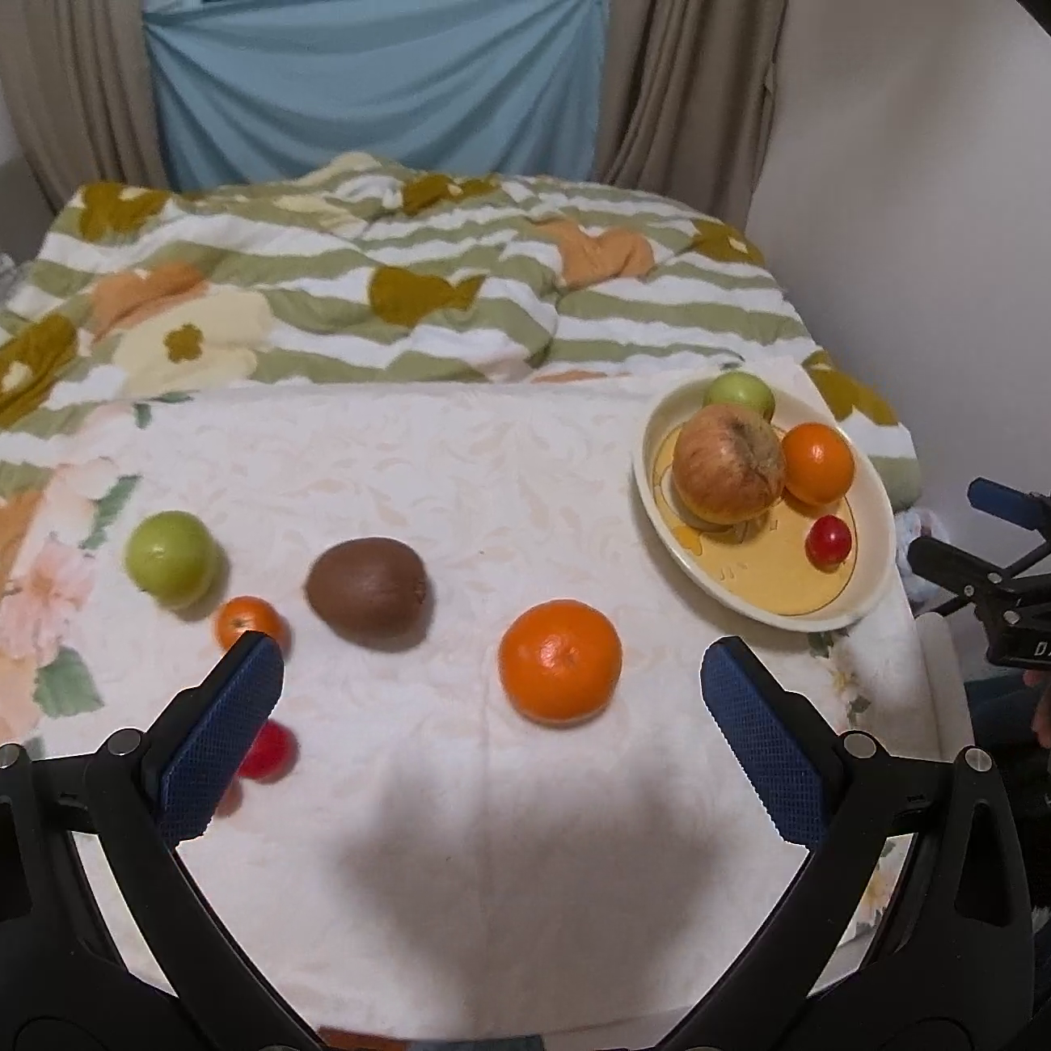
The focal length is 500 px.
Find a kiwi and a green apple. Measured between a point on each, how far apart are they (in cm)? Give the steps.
Kiwi: pixel (369, 585), depth ≈ 22.6 cm
Green apple: pixel (172, 556), depth ≈ 22.0 cm
Gap in the image plane ≈ 11.0 cm
Depth gap = 22.6 − 22.0 = 0.6 cm
Total distance = √(gap in the image plane² + depth gap²) = √(11.0² + 0.6²) = 11.0 cm
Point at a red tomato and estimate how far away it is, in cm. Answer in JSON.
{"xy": [828, 545], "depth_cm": 26.2}
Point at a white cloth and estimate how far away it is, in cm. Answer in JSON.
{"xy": [450, 870], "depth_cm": 18.2}
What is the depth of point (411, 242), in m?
0.854
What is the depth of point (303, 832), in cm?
18.6
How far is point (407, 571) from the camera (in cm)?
23.4
